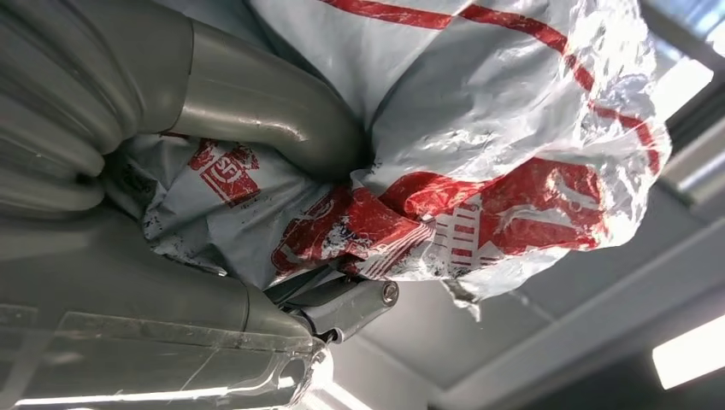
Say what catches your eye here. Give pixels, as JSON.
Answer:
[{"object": "crumpled parcel", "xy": [496, 128]}]

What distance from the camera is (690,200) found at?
248.5 centimetres
